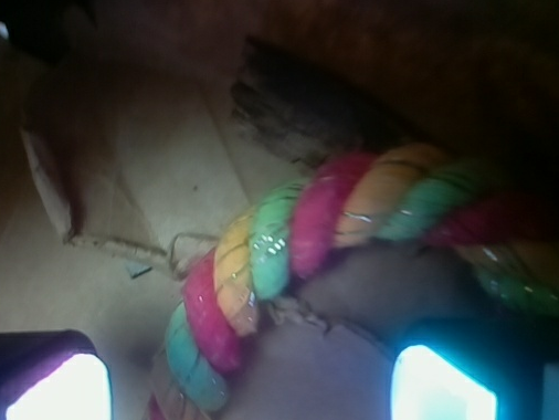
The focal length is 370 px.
- What's the distance from my viewpoint to the spot at pixel (179, 124) in centimetres? Round it.
= 10
- Can you see whether the spot at pixel (392, 187) or the spot at pixel (159, 129) is farther from the camera?
= spot at pixel (159, 129)
- Report the point-to-point distance between the spot at pixel (392, 187) and the spot at pixel (159, 129). I need it in centimetres. Round it.
= 7
- Say whether the spot at pixel (199, 238) is located less than 20 centimeters from the camera that shot this.
= yes
- Depth to the spot at pixel (334, 228), please. I need it in centimetres. Round it.
= 7
- What's the depth of the spot at pixel (518, 275) in this frame in centimetres? Round it.
= 7
